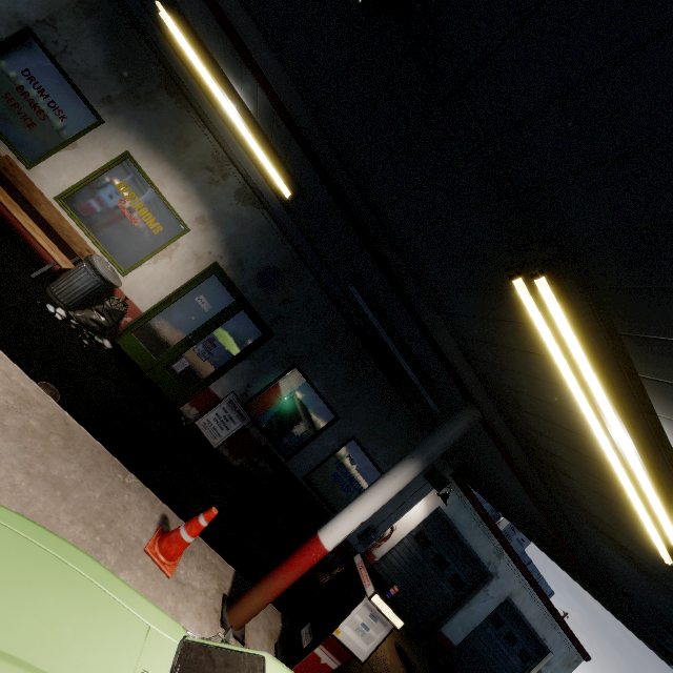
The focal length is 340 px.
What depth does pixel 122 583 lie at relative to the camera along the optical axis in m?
2.16

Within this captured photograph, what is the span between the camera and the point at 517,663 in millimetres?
12000

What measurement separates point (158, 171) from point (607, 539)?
9.10 m

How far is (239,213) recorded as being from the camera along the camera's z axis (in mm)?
6891

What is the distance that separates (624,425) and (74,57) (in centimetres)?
932

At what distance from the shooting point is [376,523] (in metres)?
8.62

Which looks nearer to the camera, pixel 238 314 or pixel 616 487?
pixel 616 487

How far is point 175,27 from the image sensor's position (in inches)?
178

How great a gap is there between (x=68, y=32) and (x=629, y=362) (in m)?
9.26

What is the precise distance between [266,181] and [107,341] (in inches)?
171

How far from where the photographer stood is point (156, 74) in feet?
20.5

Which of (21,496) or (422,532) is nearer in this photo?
(21,496)

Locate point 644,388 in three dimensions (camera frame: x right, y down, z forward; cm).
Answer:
(191, 32, 209)

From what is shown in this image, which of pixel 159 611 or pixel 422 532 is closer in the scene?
pixel 159 611

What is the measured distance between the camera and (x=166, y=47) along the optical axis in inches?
239

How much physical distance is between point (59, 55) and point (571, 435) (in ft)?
31.4

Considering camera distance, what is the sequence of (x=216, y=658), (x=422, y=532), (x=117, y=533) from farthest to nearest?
(x=422, y=532)
(x=117, y=533)
(x=216, y=658)

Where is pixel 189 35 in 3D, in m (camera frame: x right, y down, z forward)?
(-1.98, -4.07, 4.55)

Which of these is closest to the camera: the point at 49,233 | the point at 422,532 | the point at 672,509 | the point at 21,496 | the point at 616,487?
the point at 672,509

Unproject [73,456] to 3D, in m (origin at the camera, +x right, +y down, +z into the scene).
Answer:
(-2.79, 1.28, 3.57)

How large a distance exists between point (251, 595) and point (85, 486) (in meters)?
2.23

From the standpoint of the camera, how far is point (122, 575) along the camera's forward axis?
3131mm

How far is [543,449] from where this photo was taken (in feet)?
13.0
